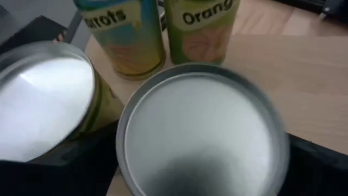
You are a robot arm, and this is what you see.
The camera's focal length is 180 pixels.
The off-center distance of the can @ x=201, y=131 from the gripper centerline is 0.2 cm right.
